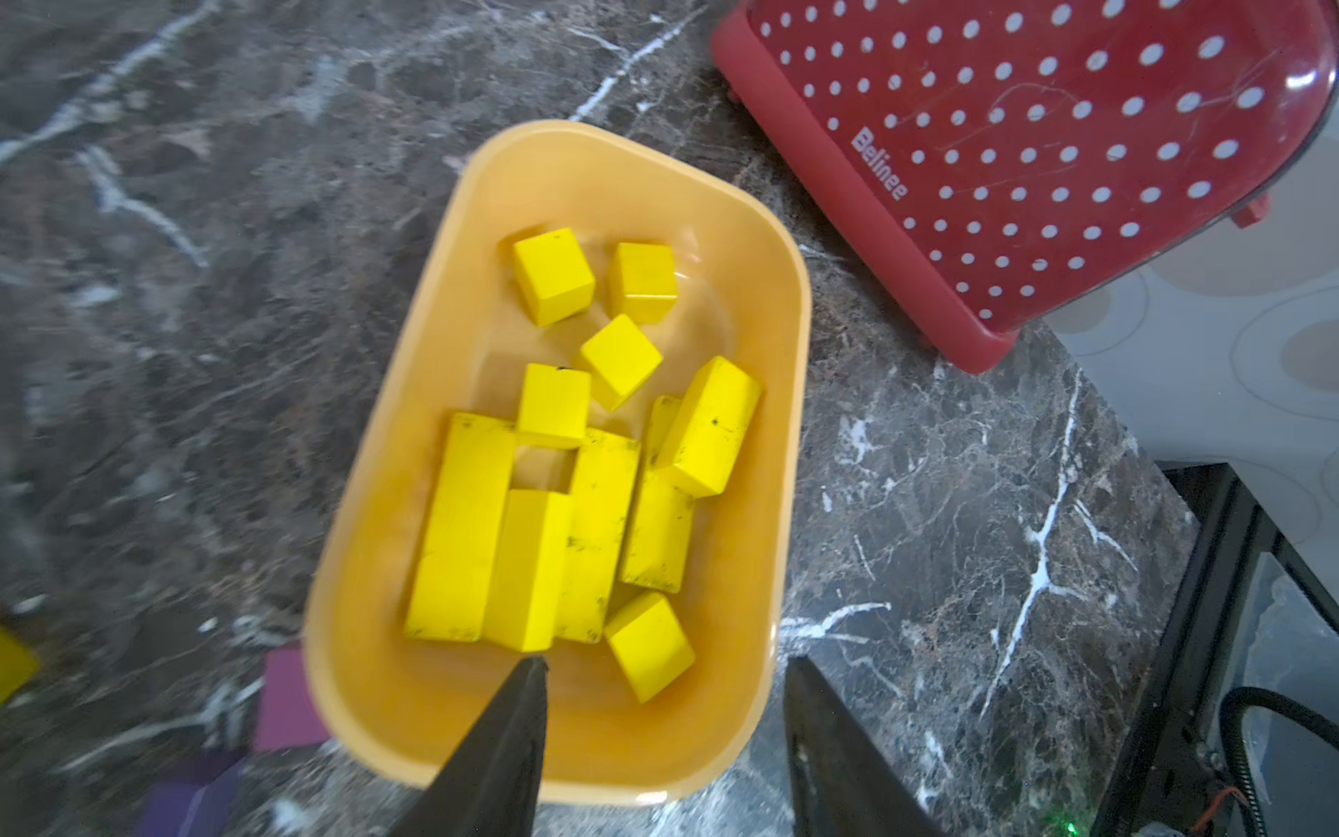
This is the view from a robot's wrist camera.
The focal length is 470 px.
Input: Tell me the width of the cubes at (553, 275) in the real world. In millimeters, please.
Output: 35mm
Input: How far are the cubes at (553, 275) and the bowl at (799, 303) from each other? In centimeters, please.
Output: 12.0cm
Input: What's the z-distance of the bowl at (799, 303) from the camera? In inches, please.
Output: 8.9in
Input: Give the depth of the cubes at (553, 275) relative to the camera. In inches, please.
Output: 9.0in
